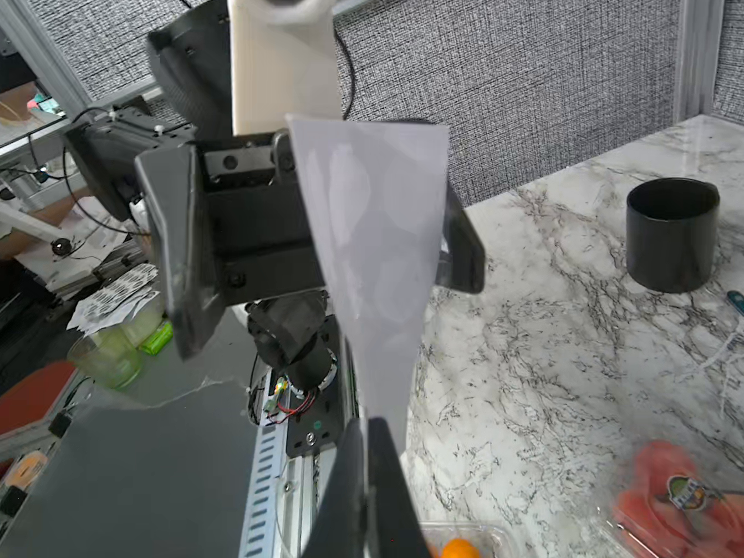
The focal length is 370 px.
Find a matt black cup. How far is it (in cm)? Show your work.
Pixel: (671, 207)
Edges: (672, 292), (673, 178)
Span in the image = √((673 - 672)² + (292 - 178)²) = 114 px
True span ≈ 12.7 cm
Depth = focal length · true span / span in the image = 370 · 12.7 / 114 = 41.2 cm
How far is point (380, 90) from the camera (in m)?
0.698
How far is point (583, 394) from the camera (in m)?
0.386
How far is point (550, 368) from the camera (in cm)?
42.2
